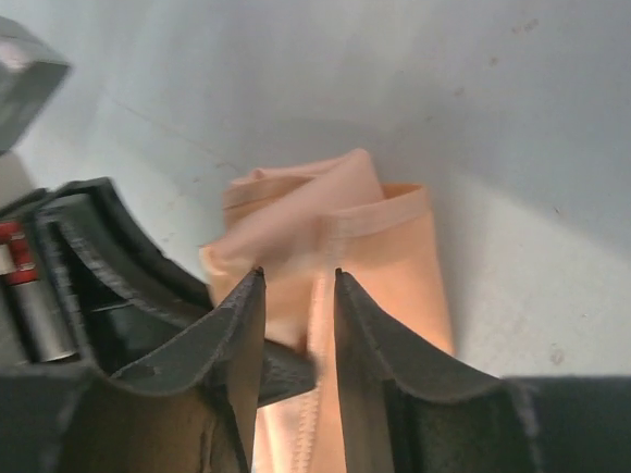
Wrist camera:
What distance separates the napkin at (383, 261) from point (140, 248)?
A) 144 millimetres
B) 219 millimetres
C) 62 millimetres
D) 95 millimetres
D
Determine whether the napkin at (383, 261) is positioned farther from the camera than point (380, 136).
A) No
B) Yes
A
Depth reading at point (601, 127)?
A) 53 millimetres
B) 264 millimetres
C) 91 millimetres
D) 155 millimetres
D
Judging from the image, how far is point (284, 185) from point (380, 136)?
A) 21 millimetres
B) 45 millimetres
B
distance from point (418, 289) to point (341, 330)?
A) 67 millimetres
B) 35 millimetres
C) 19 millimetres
A
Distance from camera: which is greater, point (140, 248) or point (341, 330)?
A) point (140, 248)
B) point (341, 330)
A
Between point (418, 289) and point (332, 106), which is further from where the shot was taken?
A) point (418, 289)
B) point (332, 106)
B
